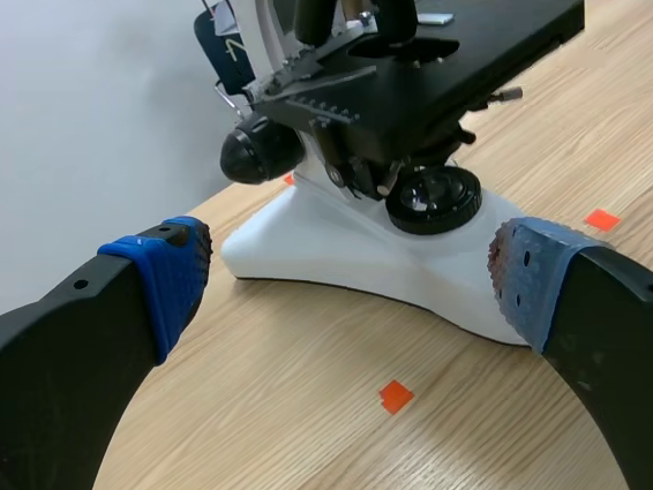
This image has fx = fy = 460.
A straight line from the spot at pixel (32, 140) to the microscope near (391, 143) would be 44.7 inches long.
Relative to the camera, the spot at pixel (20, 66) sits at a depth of 39.4 inches.
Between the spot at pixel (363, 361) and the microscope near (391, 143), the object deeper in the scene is the spot at pixel (363, 361).
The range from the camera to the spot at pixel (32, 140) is 41.2 inches.
